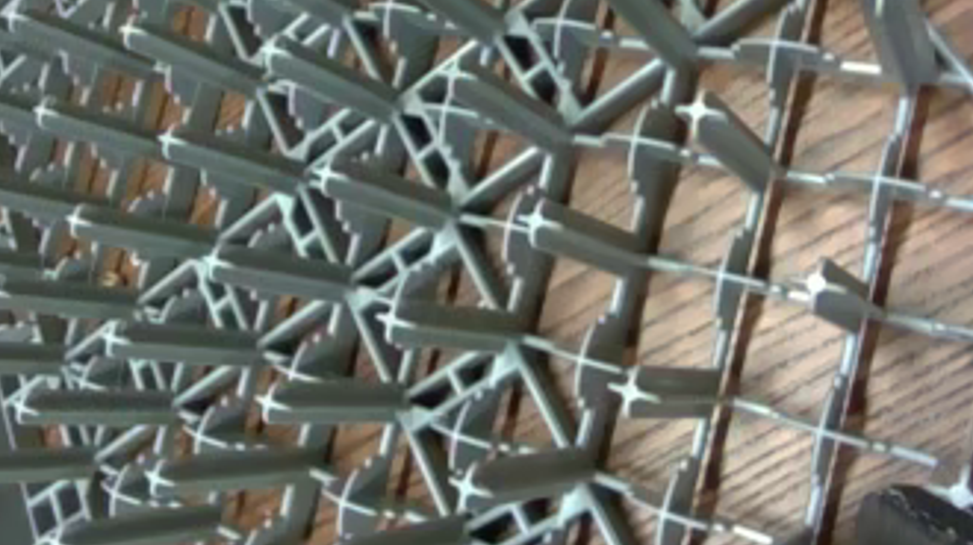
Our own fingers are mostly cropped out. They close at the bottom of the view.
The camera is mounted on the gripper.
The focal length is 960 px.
How far in front of the end effector tip, along its axis, is the grey rack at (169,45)? Tell me briefly. 0.333 m ahead.
Give the horizontal offset in the image from the fingertips to the grey rack. Tell me briefly. 0.103 m to the left, more or less.
